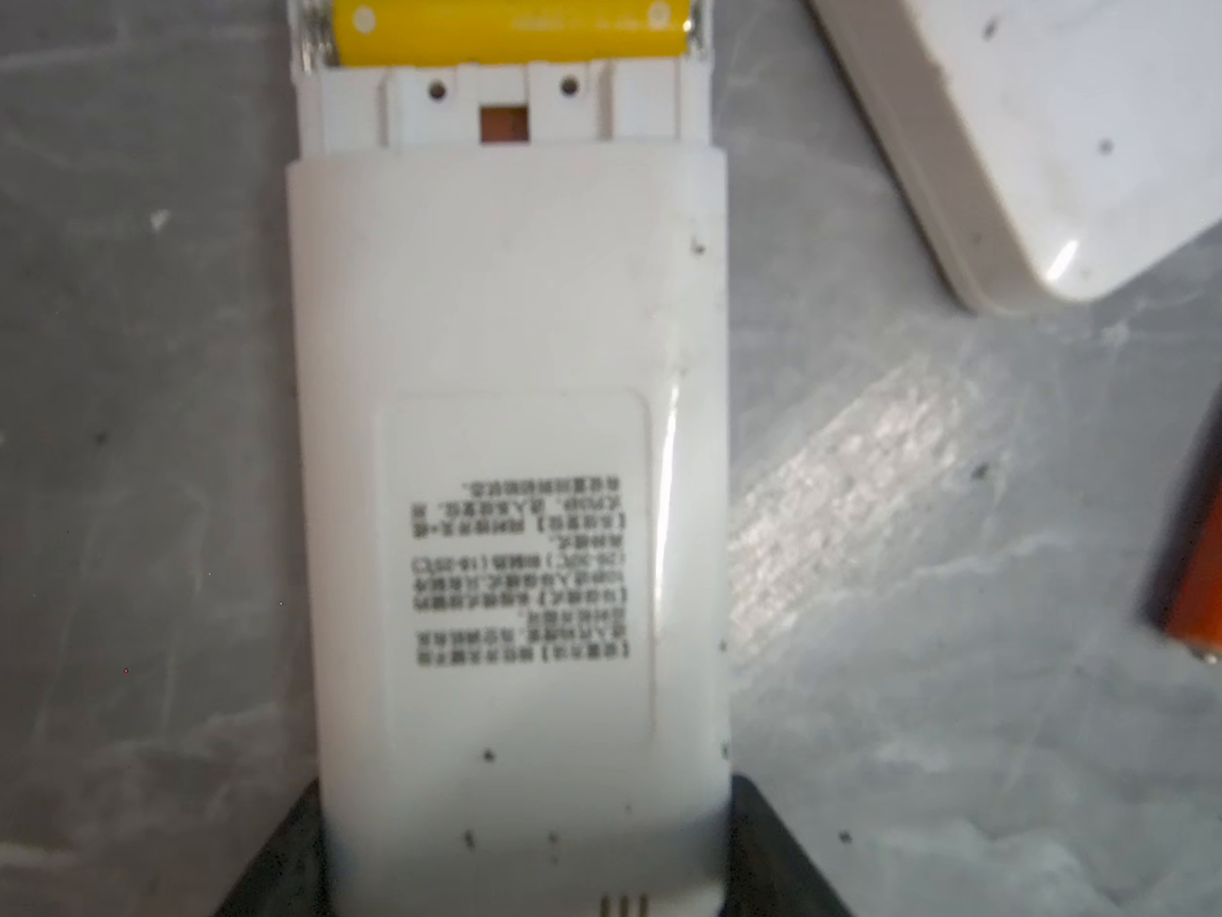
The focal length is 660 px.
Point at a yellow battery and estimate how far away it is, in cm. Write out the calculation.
Position in the image: (510, 23)
Edges: (332, 26), (689, 18)
Apparent size = √((689 − 332)² + (26 − 18)²) = 357 px
Actual size ≈ 4.3 cm
Distance = focal length × actual size / apparent size = 660 × 4.3 / 357 = 7.9 cm
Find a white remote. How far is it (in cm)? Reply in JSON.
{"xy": [510, 477], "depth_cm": 7.8}
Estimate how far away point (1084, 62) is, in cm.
8.2
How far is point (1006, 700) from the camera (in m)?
0.103
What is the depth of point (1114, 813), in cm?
10.5
